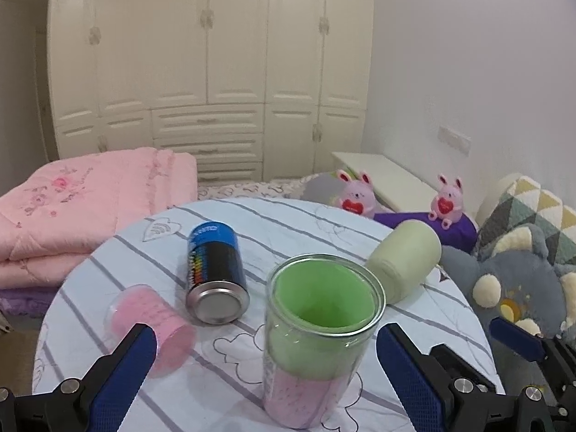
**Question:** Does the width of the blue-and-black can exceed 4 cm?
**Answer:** Yep.

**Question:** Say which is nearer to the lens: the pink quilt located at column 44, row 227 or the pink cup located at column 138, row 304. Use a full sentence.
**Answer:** In this photo, of the pink quilt and the pink cup located at column 138, row 304, the one closer to the camera is the pink cup.

